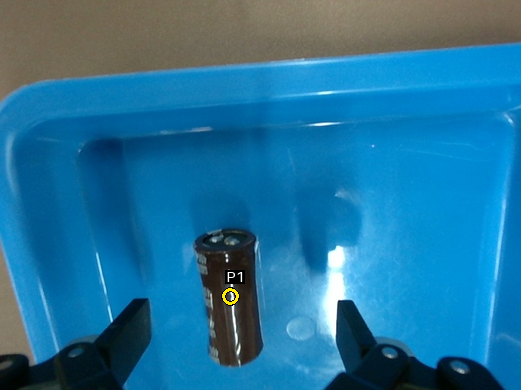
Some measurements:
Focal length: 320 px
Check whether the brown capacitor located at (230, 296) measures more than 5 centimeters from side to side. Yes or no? No.
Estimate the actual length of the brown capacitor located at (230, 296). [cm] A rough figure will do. 7 centimeters.
